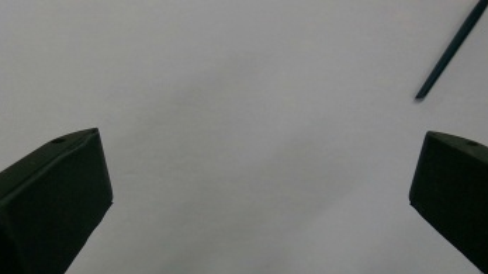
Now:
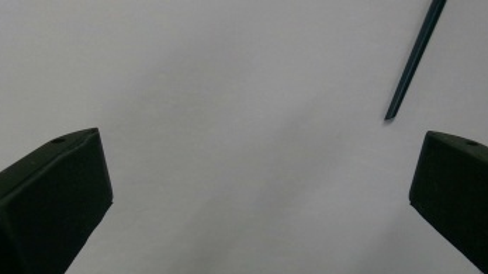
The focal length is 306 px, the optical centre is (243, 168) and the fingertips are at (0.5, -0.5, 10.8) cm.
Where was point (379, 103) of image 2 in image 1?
[411, 84]
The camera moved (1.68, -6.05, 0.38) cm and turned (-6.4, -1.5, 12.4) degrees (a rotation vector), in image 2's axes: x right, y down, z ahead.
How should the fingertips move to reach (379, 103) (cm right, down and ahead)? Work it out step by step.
Same point in image 1: (411, 84)
Lens distortion: small
Without the rotation = (411, 84) rotated by (6.4, 1.5, -12.4) degrees = (402, 7)
Disparity in y = 7 - 103 = -96 px
Pixels from centre = 7 - 168 = -161 px
Depth = (focal length * move down - pixels from centre * move ahead) / disparity = (306 * (-6.05) - (-161) * 0.38) / (-96) = (-1851.3 - (-61.18)) / (-96) = -1790.12 / (-96) = 18.6 cm
Right of the camera = (x - centre x) * depth / focal length = (379 - 243) * 18.6 / 306 = 8.3 cm
Down from the camera = (y - centre y) * depth / focal length = (103 - 168) * 18.6 / 306 = -4.0 cm
Offset = (right, down, depth) - fingertips = (8.3, -4.0, 18.6) - (0.5, -0.5, 10.8) = (7.8, -3.5, 7.8) cm
Between the fingers? no
